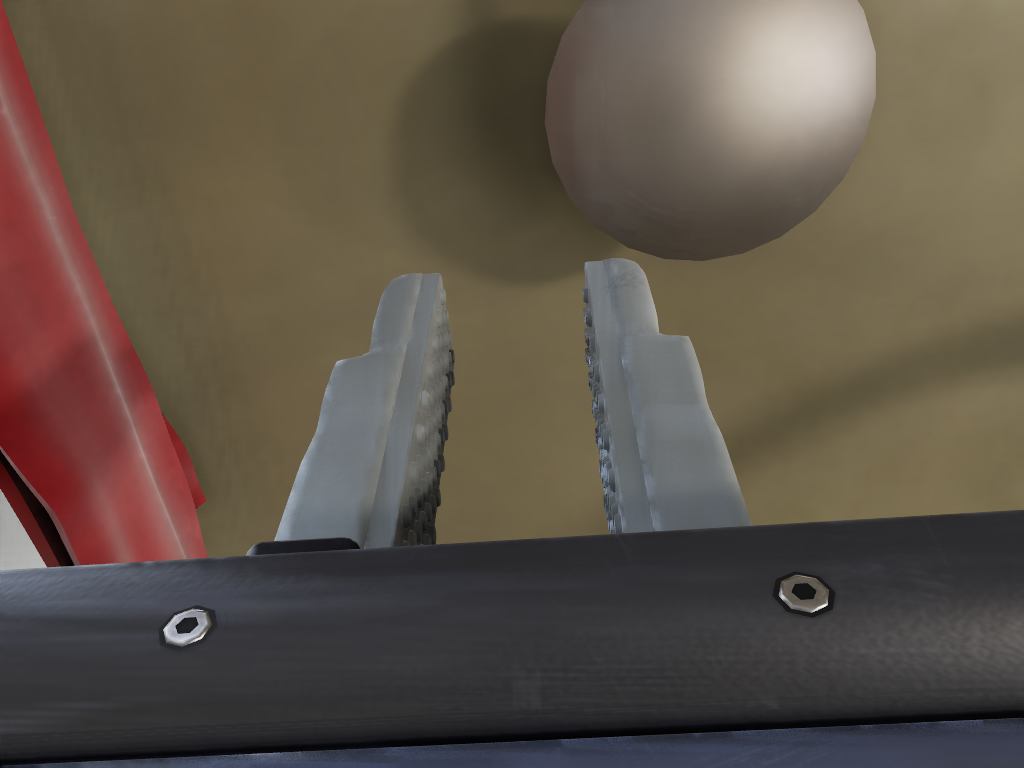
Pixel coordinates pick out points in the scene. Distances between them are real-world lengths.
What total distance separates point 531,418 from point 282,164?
0.498ft

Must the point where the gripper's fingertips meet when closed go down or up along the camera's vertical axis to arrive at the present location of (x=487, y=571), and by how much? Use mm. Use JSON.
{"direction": "down", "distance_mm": 29}

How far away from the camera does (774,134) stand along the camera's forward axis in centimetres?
25.0

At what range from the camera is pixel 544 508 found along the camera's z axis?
0.42 metres

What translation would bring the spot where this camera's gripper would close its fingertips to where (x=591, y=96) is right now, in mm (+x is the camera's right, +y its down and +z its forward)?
(22, -70, 90)

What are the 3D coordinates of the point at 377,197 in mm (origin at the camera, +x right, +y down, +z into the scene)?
(-53, -73, 342)

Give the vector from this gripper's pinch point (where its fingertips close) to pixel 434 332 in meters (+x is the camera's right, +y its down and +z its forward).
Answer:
(-0.014, 0.005, -0.019)

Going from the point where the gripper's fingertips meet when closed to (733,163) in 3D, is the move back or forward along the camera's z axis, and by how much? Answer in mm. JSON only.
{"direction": "forward", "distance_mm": 90}

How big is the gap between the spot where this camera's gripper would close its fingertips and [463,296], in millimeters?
204

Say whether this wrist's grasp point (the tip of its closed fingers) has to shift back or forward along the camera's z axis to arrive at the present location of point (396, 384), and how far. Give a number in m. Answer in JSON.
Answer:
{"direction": "back", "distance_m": 0.038}

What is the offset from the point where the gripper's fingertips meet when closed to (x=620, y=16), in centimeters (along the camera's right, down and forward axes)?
(2.9, -9.0, 8.2)

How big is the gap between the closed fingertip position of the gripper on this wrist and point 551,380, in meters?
0.22

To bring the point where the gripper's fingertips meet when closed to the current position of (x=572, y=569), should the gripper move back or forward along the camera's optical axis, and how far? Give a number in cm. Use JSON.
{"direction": "back", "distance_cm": 8.9}

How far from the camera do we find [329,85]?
0.32 m

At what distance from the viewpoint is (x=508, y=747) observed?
61 mm

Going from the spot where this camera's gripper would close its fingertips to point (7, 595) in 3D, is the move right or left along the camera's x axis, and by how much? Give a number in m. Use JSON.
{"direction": "left", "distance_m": 0.046}

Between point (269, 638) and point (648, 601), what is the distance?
31mm

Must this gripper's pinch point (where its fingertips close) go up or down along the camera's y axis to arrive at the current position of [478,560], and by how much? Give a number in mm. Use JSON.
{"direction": "down", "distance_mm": 28}

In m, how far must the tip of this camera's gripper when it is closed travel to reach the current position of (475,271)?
0.20
